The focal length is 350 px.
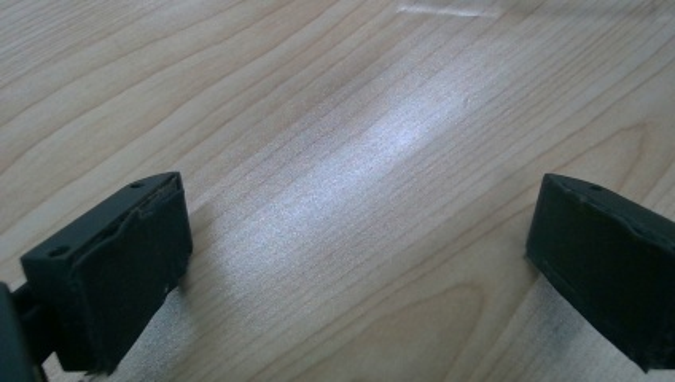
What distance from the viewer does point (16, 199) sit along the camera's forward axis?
0.100 m

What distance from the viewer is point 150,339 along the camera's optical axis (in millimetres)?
88

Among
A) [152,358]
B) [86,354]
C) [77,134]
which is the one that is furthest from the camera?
[77,134]

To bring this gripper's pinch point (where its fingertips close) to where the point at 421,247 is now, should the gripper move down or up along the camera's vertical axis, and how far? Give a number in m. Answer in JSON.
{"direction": "down", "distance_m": 0.020}

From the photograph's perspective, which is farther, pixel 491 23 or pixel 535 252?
pixel 491 23

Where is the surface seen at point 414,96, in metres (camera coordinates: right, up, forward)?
(0.026, 0.032, 0.115)

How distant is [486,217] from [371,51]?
6.8 cm

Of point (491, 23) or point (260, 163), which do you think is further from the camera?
point (491, 23)

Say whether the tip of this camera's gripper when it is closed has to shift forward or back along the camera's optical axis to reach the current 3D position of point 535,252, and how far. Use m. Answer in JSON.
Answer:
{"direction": "back", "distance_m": 0.020}

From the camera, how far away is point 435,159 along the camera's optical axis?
107 millimetres

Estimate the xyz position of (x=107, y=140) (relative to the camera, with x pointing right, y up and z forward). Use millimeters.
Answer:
(-72, 16, 107)

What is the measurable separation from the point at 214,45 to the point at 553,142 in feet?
0.388

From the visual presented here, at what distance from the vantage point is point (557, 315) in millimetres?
91

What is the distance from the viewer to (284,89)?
0.376ft

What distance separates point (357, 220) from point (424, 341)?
3.6 centimetres

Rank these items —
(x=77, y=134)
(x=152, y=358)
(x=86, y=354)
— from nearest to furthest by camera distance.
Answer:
(x=86, y=354) → (x=152, y=358) → (x=77, y=134)

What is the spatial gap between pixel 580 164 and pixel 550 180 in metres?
0.042

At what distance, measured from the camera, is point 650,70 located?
0.120m

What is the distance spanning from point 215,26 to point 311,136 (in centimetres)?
5.7

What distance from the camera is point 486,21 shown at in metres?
0.127

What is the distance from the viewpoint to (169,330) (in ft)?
0.290

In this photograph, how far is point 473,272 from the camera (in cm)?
9.5

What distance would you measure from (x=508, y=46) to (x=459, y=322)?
9.7 centimetres

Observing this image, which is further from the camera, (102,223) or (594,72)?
(594,72)

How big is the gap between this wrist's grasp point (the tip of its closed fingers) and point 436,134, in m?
0.030

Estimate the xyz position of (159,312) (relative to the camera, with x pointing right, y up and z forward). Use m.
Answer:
(-0.047, -0.032, 0.090)

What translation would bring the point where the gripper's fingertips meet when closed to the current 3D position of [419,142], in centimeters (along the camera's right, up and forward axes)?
(2.1, 1.1, 0.1)
